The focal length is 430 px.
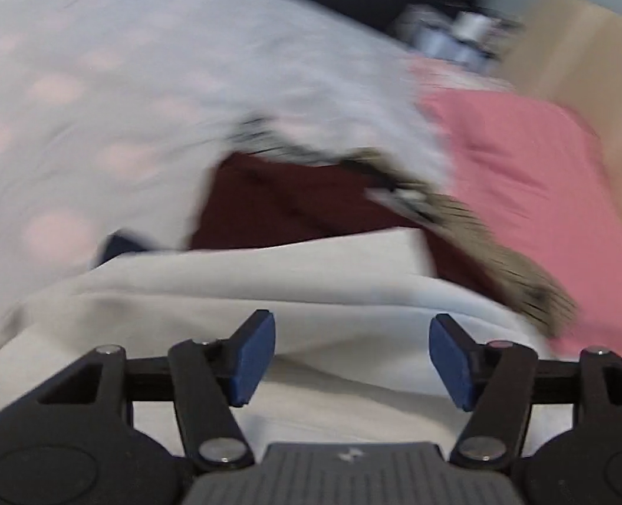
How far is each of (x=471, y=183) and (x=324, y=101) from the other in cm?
30.0

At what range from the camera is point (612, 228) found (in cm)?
62.1

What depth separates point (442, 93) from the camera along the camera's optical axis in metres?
0.973

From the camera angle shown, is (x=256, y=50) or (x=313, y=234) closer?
(x=313, y=234)

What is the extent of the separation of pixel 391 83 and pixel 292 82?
34.2cm

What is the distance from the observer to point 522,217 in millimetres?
613

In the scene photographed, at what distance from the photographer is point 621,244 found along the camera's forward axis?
602 millimetres

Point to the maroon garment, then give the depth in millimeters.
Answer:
[291, 203], 396 millimeters

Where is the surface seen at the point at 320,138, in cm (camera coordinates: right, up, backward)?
(1.3, 17.1, -65.4)

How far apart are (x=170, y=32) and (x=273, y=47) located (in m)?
0.237

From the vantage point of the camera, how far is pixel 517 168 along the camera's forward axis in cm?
69.4

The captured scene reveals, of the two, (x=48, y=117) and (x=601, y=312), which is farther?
(x=601, y=312)

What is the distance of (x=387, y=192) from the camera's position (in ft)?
1.518

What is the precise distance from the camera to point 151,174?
1.470 ft

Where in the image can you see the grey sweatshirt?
[267, 286]

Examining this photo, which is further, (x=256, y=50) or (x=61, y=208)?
(x=256, y=50)

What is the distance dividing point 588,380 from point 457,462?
36 mm

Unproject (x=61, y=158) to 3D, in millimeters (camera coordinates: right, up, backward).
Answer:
(-263, 92, -402)

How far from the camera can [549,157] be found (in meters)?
0.726
